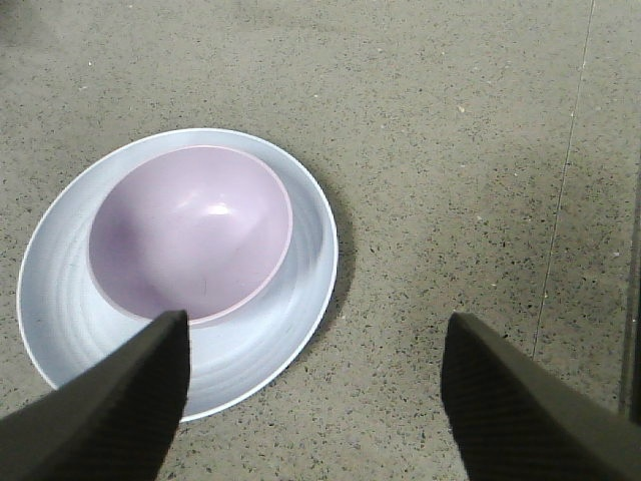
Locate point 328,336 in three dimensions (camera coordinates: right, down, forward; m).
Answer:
(0.006, 0.077, 0.342)

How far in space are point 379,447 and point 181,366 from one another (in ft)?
0.757

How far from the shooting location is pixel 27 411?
2.93 inches

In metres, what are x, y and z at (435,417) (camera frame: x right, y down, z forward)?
(0.072, 0.120, 0.312)

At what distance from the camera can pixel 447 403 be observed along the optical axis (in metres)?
0.118

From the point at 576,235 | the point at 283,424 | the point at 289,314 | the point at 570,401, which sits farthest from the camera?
the point at 576,235

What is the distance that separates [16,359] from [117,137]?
199mm

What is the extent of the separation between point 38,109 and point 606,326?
19.96 inches

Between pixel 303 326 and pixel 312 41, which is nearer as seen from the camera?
pixel 303 326

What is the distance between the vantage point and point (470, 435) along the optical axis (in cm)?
10.4

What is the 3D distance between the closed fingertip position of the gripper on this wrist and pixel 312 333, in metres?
0.202

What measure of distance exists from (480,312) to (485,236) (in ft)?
0.199

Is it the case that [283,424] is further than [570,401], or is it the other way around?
[283,424]

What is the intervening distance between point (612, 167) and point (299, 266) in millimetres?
262

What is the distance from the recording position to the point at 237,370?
1.058ft

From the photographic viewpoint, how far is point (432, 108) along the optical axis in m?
0.440

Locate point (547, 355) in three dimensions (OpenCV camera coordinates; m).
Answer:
(0.150, 0.085, 0.328)

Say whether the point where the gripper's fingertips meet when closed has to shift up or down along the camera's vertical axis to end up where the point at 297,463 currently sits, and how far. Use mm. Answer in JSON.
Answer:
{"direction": "down", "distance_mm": 115}

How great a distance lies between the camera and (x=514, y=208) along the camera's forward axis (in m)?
0.384

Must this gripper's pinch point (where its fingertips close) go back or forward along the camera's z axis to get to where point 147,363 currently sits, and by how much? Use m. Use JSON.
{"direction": "back", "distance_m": 0.028}

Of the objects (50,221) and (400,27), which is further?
(400,27)

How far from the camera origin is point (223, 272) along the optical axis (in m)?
0.360

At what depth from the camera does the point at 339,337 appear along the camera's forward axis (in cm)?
34.1

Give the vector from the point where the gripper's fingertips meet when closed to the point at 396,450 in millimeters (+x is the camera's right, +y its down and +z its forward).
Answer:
(47, 107, 184)

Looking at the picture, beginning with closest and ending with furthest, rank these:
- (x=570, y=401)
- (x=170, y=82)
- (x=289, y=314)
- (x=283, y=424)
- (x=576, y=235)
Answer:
1. (x=570, y=401)
2. (x=283, y=424)
3. (x=289, y=314)
4. (x=576, y=235)
5. (x=170, y=82)

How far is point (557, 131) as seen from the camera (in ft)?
1.374

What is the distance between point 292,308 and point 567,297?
0.627 ft
